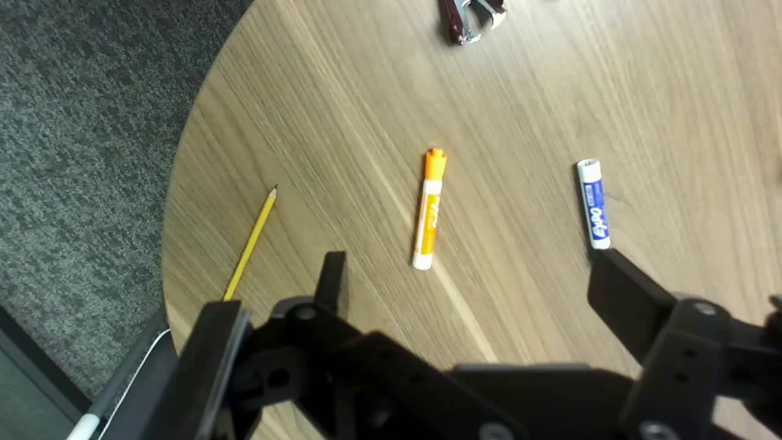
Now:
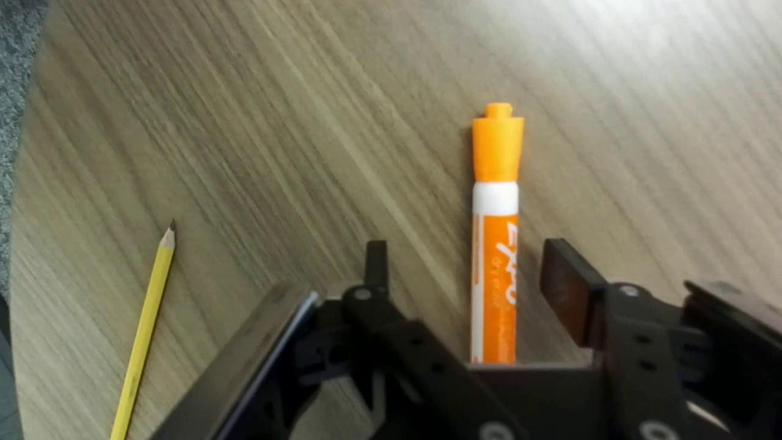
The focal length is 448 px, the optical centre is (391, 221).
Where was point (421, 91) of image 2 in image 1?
[405, 137]
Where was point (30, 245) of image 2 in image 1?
[183, 192]
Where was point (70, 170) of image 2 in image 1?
[214, 154]
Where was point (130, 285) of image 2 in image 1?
[244, 215]
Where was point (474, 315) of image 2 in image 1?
[418, 232]
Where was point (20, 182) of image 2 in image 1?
[179, 158]
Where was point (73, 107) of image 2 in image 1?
[220, 122]
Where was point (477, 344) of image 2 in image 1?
[419, 243]
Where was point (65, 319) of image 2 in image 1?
[201, 231]
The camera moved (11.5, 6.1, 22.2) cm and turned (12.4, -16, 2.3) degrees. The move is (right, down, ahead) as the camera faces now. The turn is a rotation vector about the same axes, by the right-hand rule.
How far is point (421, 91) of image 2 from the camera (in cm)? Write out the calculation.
In image 1: (405, 137)
Lens distortion: small
Corrected for the turn = (405, 137) rotated by (-12.4, 16, -2.3) degrees = (532, 231)
Shift in y = 231 - 91 = 140 px
Pixels from centre = 231 - 221 = 10 px
Depth = (focal length * move down - pixels from centre * move ahead) / shift = (448 * 6.1 - 10 * 22.2) / 140 = (2732.8 - 222) / 140 = 2510.8 / 140 = 17.9 cm
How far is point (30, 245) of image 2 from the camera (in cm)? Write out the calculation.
In image 1: (183, 192)
Lens distortion: small
Corrected for the turn = (183, 192) rotated by (-12.4, 16, -2.3) degrees = (321, 294)
Shift in x = 321 - 30 = 291 px
Pixels from centre = 321 - 391 = -70 px
Depth = (focal length * move right - pixels from centre * move ahead) / shift = (448 * 11.5 - (-70) * 22.2) / 291 = (5152 - (-1554)) / 291 = 6706 / 291 = 23.0 cm
